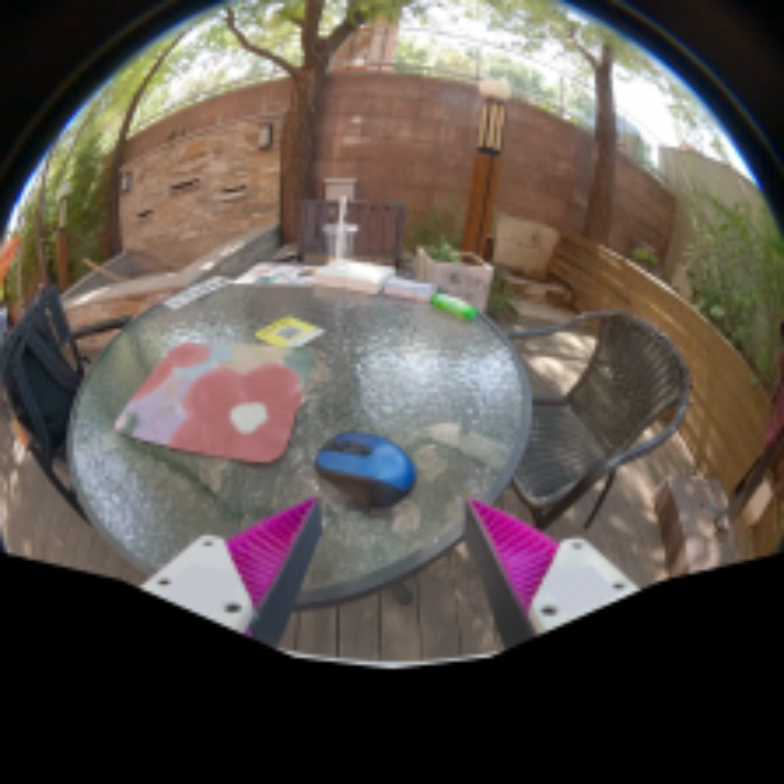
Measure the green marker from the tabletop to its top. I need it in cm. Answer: ~2.5 cm
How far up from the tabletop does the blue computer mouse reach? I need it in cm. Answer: ~3.0 cm
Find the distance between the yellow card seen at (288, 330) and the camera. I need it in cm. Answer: ~47.1 cm
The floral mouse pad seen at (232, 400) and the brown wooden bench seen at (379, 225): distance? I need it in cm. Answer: ~119.7 cm
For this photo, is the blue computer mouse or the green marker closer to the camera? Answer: The blue computer mouse
